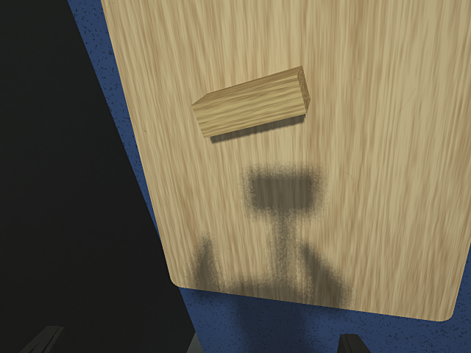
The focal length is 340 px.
How far apart are the jaw tips and the point at (369, 274), in cm? 32.0 cm
How should I move — left/right, up/down — so the gripper aims at the point at (154, 0), in cm? 6.6 cm to the left and 12.8 cm up
What's the left-right separation from the fingertips to the block, in cm? 2.4 cm to the right
